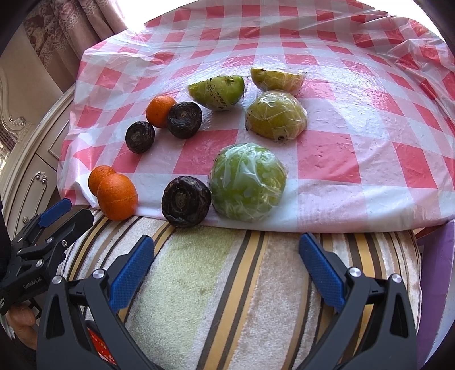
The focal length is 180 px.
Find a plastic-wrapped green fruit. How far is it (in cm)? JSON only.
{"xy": [247, 178], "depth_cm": 10.4}
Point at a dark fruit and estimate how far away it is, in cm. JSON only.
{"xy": [187, 199], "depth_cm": 11.8}
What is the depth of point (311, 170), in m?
0.13
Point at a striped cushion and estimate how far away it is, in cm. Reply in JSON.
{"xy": [221, 298], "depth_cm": 8.1}
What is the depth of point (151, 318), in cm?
7.4
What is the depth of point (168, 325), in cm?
7.1
